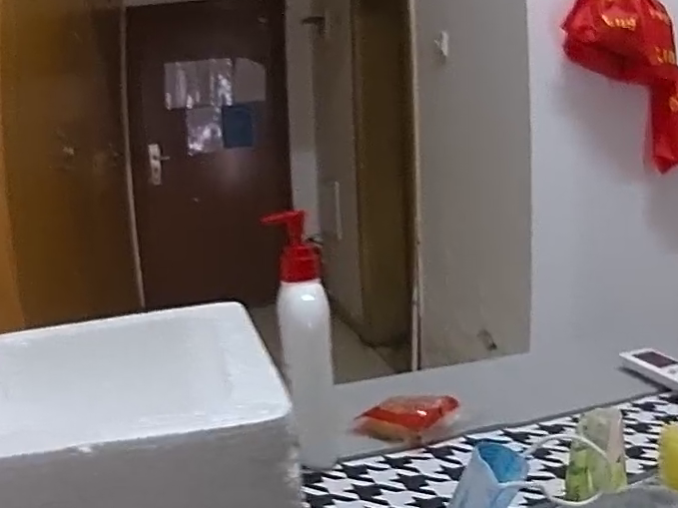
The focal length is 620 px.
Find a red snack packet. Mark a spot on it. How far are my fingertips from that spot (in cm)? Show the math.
Where the fingertips would meet: at (399, 500), depth ≈ 13.1 cm
Red snack packet: at (409, 417), depth ≈ 51.8 cm
Forward = object depth − fingertip depth = 51.8 − 13.1 = 38.7 cm
Right of the fingertips ≈ 0.8 cm
Down from the fingertips ≈ 3.0 cm
Straight-line distance = √(forward² + right² + down²) = √(38.7² + 0.8² + 3.0²) = 38.8 cm
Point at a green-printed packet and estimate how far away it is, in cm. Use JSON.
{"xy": [594, 450], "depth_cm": 38.0}
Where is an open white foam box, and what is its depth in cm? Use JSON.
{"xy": [76, 505], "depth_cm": 17.9}
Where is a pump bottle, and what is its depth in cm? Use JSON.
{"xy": [303, 325], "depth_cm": 44.4}
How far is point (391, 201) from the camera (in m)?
2.918
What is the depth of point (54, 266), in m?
1.618
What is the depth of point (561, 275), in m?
1.571
